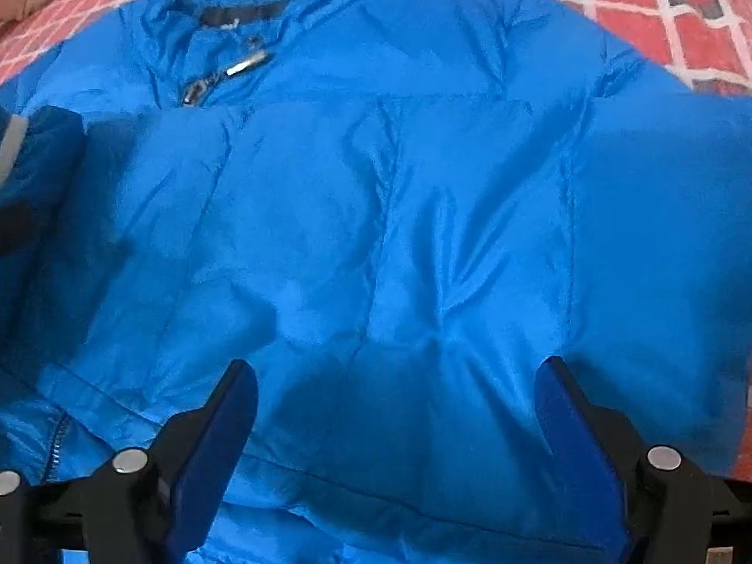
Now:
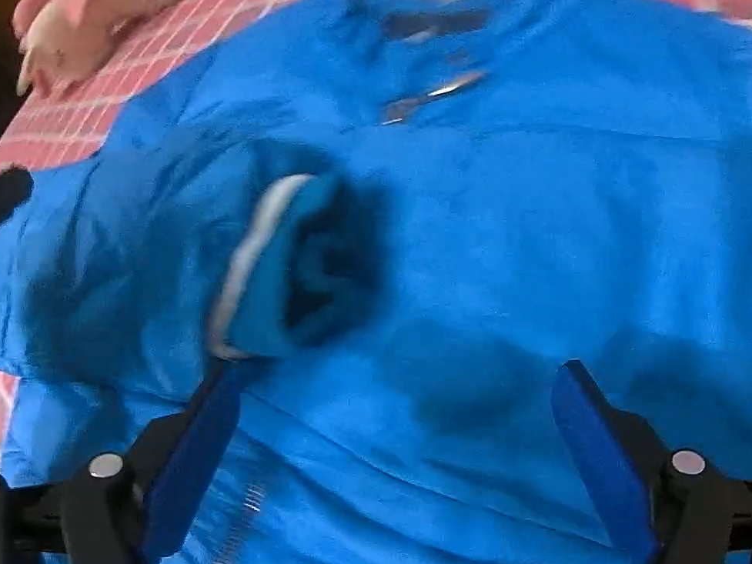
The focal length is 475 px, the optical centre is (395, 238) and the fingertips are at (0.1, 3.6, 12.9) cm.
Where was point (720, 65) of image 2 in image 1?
[500, 28]
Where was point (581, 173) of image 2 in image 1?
[332, 129]
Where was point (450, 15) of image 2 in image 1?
[262, 5]
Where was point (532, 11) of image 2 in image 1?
out of view
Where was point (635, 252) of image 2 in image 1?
[378, 204]
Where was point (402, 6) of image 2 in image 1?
out of view
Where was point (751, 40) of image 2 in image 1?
[540, 6]
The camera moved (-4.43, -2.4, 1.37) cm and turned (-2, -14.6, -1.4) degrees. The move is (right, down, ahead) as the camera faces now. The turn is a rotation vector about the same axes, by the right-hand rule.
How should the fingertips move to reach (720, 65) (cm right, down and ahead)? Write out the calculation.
Same point in image 1: (500, 28)
Lens distortion: too large to triangulate
Depth ≈ 15.8 cm
Right of the camera ≈ 13.9 cm
Down from the camera ≈ -7.4 cm
Offset = (right, down, depth) - fingertips = (13.9, -7.4, 15.8) - (0.1, 3.6, 12.9) = (13.8, -11.0, 2.9) cm
Would closing now pinch that exact spot? no
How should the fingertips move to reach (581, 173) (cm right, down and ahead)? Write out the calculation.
Same point in image 1: (332, 129)
Lens distortion: too large to triangulate
Depth ≈ 16.0 cm
Right of the camera ≈ 6.7 cm
Down from the camera ≈ -2.3 cm
Offset = (right, down, depth) - fingertips = (6.7, -2.3, 16.0) - (0.1, 3.6, 12.9) = (6.6, -5.9, 3.1) cm
Would closing now pinch that exact spot? no
